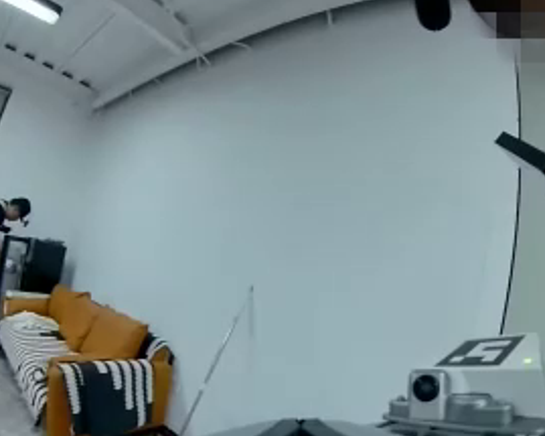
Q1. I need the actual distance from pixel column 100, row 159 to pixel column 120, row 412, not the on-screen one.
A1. about 272 cm

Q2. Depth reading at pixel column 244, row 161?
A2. about 182 cm

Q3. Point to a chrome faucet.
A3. not in view

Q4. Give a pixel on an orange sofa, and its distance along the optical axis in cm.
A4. column 116, row 333, 167 cm

